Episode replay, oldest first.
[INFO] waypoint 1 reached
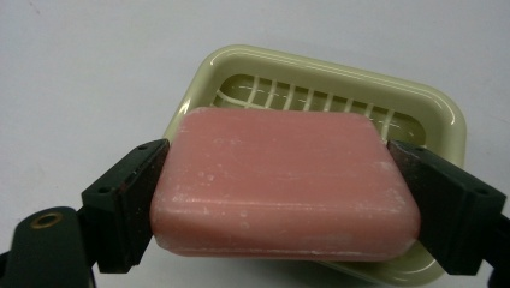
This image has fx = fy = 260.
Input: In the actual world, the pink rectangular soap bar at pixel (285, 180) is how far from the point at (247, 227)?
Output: 1.6 cm.
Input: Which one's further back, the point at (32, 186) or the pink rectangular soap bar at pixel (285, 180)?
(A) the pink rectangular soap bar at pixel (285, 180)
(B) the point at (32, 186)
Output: B
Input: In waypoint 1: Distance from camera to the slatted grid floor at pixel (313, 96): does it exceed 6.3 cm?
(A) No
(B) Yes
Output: B
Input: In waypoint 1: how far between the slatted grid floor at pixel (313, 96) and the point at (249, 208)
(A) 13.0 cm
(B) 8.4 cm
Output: B
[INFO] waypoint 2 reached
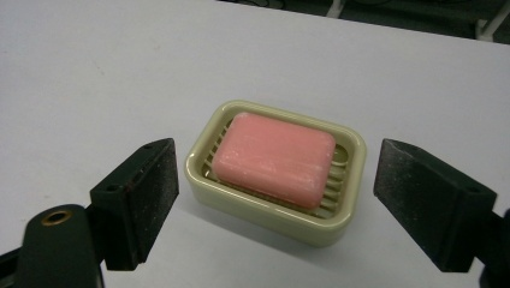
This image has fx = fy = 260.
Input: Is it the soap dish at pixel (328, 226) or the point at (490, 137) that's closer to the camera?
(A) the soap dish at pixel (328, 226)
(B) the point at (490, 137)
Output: A
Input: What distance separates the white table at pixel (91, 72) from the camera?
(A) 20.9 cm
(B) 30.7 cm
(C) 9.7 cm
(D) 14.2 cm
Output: B
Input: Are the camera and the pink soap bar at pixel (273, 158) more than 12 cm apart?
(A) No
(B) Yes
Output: B
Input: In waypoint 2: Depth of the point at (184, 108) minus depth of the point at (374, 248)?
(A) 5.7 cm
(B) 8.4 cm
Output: B
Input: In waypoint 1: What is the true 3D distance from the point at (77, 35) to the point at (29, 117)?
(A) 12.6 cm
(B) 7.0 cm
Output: B
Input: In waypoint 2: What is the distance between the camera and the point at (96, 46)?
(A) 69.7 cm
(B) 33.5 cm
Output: B
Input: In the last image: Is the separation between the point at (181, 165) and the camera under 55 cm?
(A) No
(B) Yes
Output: B
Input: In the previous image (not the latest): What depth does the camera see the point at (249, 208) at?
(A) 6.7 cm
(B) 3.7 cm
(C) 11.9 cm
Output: A
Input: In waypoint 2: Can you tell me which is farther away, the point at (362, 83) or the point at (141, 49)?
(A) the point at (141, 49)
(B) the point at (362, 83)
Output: A
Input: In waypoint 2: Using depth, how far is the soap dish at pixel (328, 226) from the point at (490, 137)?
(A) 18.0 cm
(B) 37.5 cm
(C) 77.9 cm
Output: A
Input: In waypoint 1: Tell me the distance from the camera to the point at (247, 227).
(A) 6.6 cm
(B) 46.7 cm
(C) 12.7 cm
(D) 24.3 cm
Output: A
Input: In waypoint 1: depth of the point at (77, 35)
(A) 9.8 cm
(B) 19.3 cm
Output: B
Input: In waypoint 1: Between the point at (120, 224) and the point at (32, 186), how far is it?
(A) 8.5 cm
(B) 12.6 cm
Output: B
